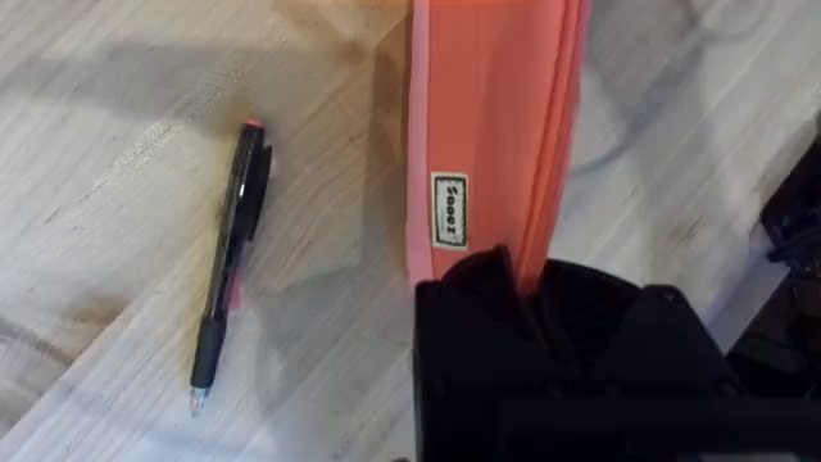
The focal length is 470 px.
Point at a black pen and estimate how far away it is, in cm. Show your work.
Pixel: (252, 155)
Endpoints: (200, 410), (260, 123)
Apparent size = √((260 - 200)² + (410 - 123)²) = 293 px
Real size ≈ 14.4 cm
Distance from the camera = focal length × real size / apparent size = 470 × 14.4 / 293 = 23.1 cm
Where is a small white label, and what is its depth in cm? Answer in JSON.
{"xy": [445, 230], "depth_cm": 20.5}
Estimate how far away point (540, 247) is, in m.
0.156
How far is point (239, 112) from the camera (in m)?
0.222
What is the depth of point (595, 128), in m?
0.298
